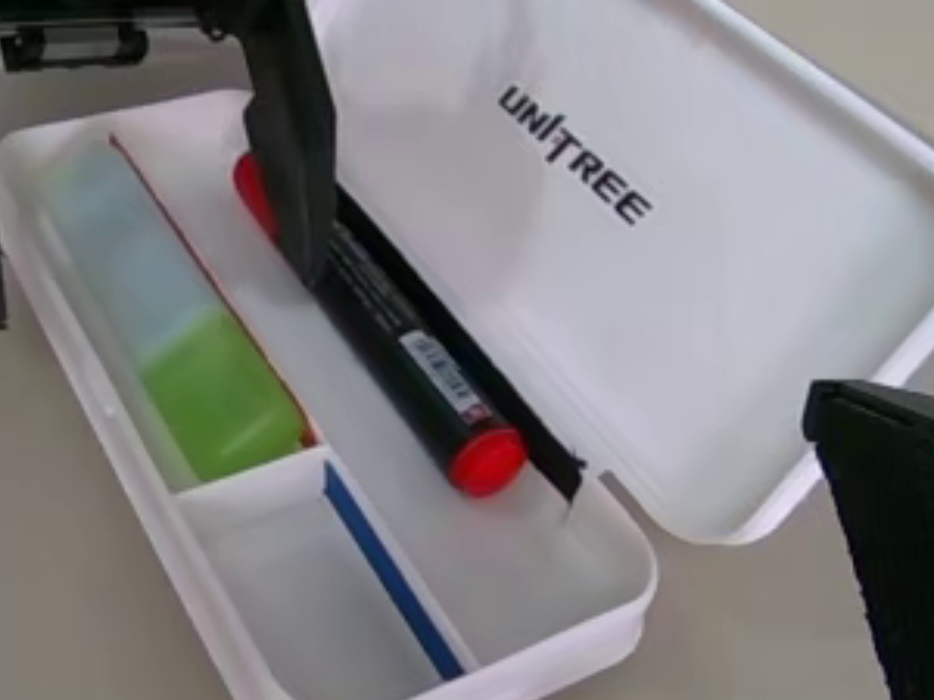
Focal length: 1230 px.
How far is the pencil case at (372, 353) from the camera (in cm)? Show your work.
Physical span ≈ 15.9 cm
Endpoints: (148, 528), (777, 39)
Span in pixels = √((777 - 148)² + (528 - 39)²) = 797 px
Depth = focal length · physical span / span in pixels = 1230 · 15.9 / 797 = 24.5 cm
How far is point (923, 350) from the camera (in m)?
0.216
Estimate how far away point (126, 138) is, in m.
0.340
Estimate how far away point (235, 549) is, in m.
0.263
